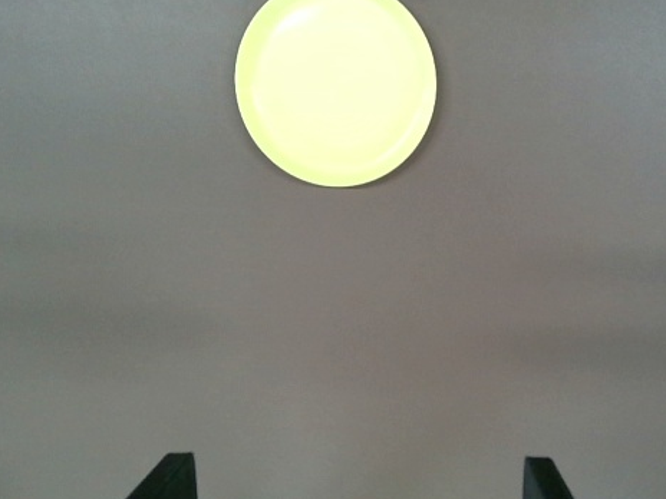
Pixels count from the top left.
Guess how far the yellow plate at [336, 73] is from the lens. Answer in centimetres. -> Approximately 51.9 cm
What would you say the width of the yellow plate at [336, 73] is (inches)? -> Approximately 7.3 in
